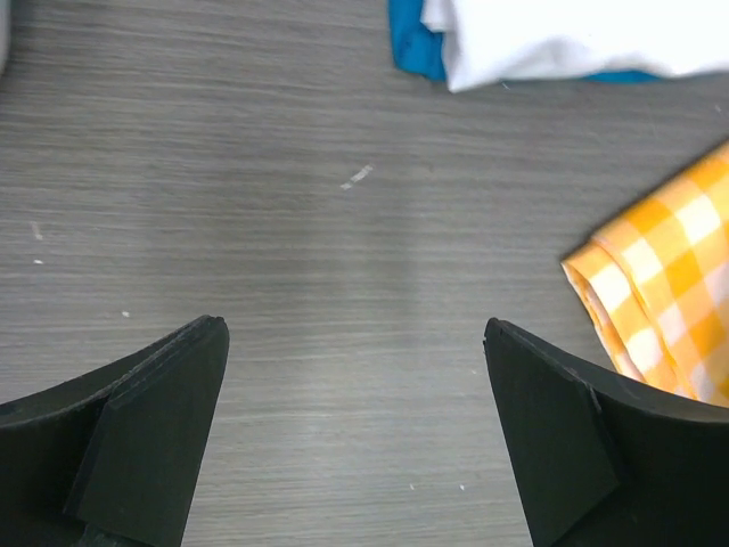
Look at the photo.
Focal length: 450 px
Tell me which way, left or right, the TCP should go for the cloth at pixel 649,278.
Answer:
Right.
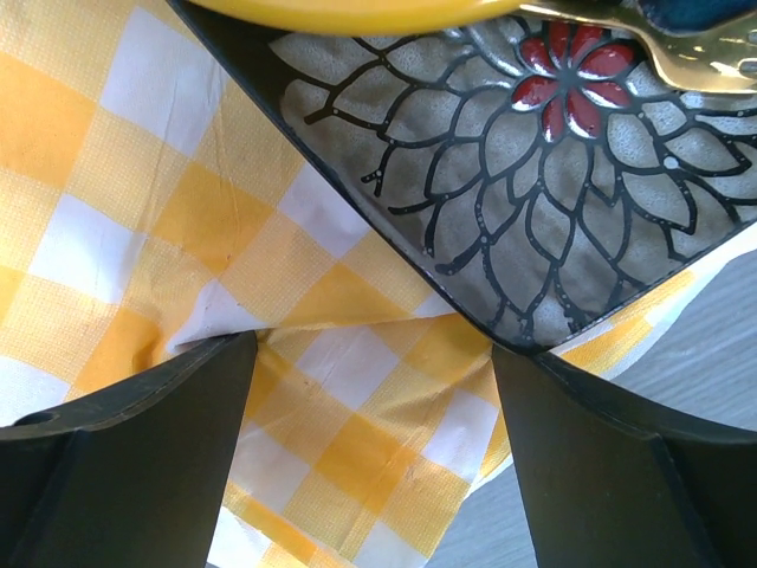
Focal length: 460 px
Tell me which way, left or right, the TCP should go for the cloth at pixel 167,224.
Answer:
Left.
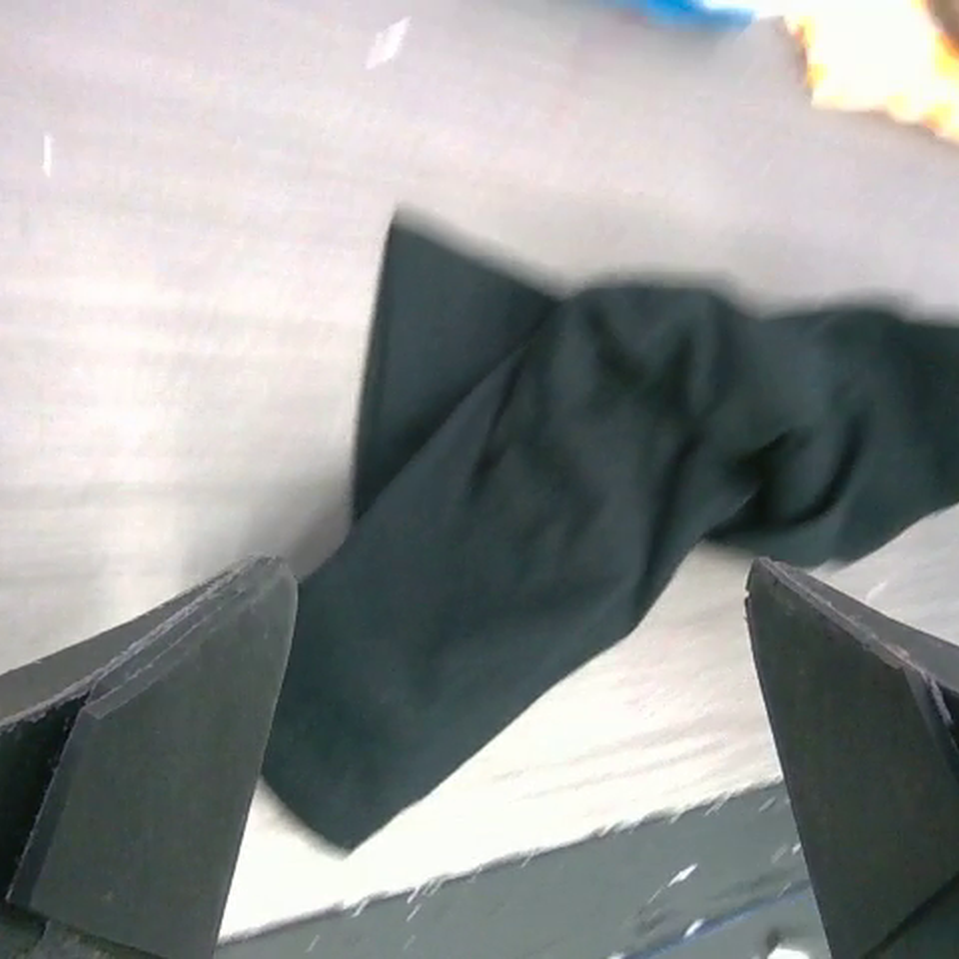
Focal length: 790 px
Tell me which way, left or right, the TCP should go for the black cloth at pixel 556,444.
Answer:
Right.
